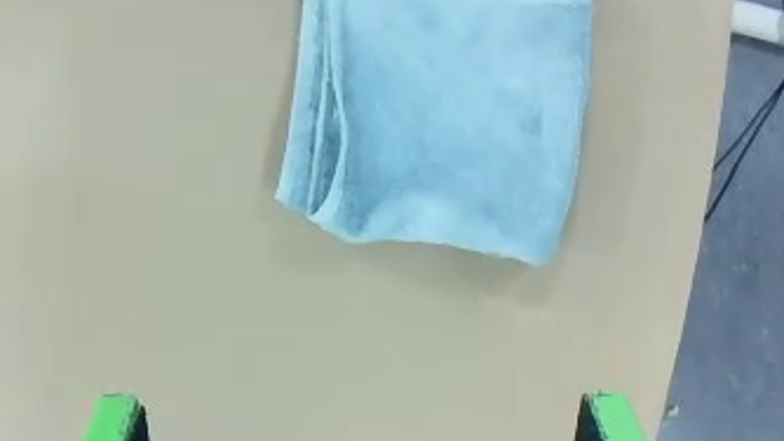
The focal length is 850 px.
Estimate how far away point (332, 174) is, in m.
0.49
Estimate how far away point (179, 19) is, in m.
0.52
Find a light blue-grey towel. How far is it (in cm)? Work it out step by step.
Location: (440, 92)
Opposite edges: (296, 80), (580, 115)
Size in pixels = sqrt((580 - 296)**2 + (115 - 80)**2) = 286 px
Actual size ~ 17.0 cm
Distance from the camera = focal length * actual size / size in pixels = 850 * 17.0 / 286 = 50.5 cm
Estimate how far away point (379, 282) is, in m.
0.51
